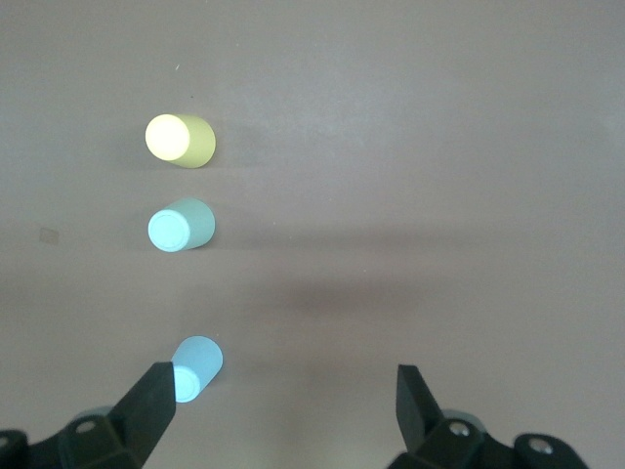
1. Locate a light blue cup and estimate the distance from the camera (millimetres).
column 198, row 366, 542 mm
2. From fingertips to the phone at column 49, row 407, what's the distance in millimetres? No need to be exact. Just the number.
No phone in view.
